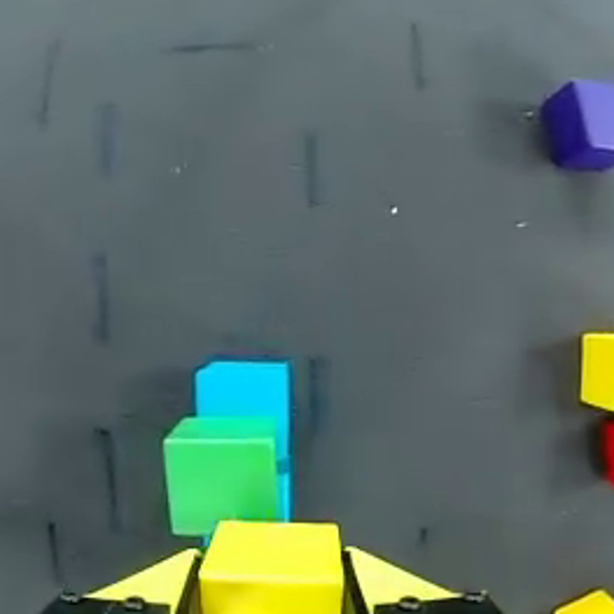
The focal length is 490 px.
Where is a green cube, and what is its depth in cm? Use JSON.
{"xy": [218, 458], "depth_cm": 13.2}
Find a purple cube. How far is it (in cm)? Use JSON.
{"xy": [591, 127], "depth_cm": 14.3}
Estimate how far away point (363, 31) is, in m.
0.172
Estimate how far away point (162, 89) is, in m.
0.179
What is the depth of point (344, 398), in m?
0.188
